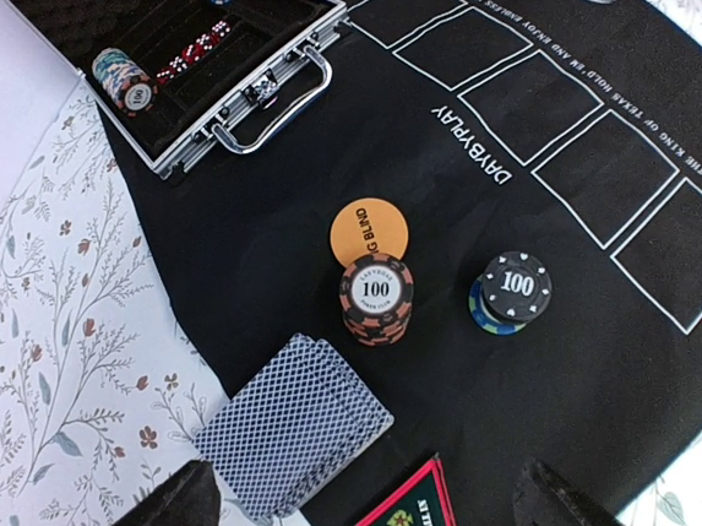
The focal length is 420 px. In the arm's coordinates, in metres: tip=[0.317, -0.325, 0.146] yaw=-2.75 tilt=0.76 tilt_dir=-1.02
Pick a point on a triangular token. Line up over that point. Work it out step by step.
Triangular token: at (413, 521)
Going straight down, the gripper lands at: (402, 438)
Gap right in the image ≈ 0.007 m
Gap up in the image ≈ -0.048 m
Image right, in the arm's axes = (cos(yaw), sin(yaw)) = (cos(-2.75), sin(-2.75)) = (-0.924, -0.382)
Image up, in the arm's axes = (-sin(yaw), cos(yaw)) = (0.382, -0.924)
Move = gap right · image right + gap up · image up = 0.007 · (-0.924, -0.382) + (-0.048) · (0.382, -0.924) = (-0.025, 0.042) m
New position = tip + move = (0.317, -0.325) + (-0.025, 0.042) = (0.292, -0.283) m
Length of the move = √((-0.025)² + 0.042²) = 0.049 m
Lined up to begin with (within 0.02 m)? 0.049 ≥ 0.02, so no
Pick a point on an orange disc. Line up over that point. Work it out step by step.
Orange disc: at (370, 224)
Going straight down, the gripper lands at: (402, 438)
Gap right in the image ≈ -0.016 m
Gap up in the image ≈ 0.129 m
Image right, in the arm's axes = (cos(yaw), sin(yaw)) = (cos(-2.75), sin(-2.75)) = (-0.924, -0.382)
Image up, in the arm's axes = (-sin(yaw), cos(yaw)) = (0.382, -0.924)
Move = gap right · image right + gap up · image up = -0.016 · (-0.924, -0.382) + 0.129 · (0.382, -0.924) = (0.064, -0.113) m
New position = tip + move = (0.317, -0.325) + (0.064, -0.113) = (0.381, -0.438) m
Length of the move = √(0.064² + (-0.113)²) = 0.130 m
Lined up to begin with (within 0.02 m)? 0.130 ≥ 0.02, so no
